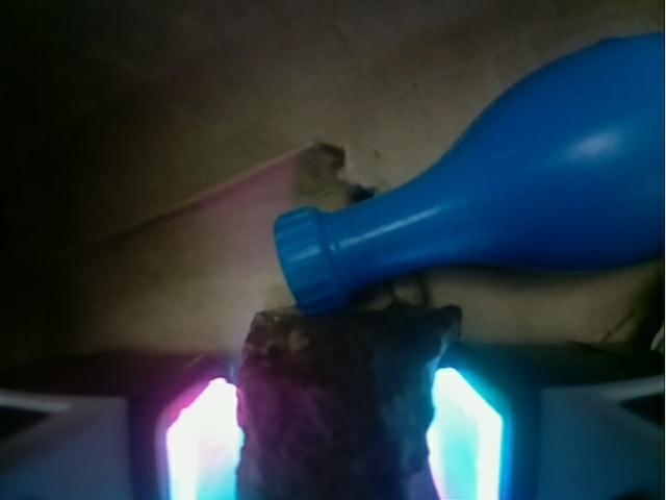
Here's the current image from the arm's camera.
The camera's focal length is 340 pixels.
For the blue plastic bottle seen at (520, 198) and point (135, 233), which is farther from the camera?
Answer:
Point (135, 233).
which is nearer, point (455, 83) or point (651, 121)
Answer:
Point (651, 121).
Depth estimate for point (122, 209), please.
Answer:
67 mm.
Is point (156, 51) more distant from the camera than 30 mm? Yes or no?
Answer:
Yes.
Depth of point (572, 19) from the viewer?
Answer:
61 mm.
